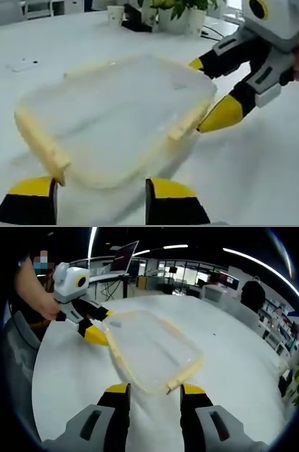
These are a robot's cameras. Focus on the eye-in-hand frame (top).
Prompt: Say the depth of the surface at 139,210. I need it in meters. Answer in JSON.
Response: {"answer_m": 0.149}

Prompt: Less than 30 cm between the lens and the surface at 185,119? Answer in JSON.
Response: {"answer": true}

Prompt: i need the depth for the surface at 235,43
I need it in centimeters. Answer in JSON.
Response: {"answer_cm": 21.5}

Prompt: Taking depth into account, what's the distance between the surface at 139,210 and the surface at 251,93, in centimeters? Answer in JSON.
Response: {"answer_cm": 14.6}

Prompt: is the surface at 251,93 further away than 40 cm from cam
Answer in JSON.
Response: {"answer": false}

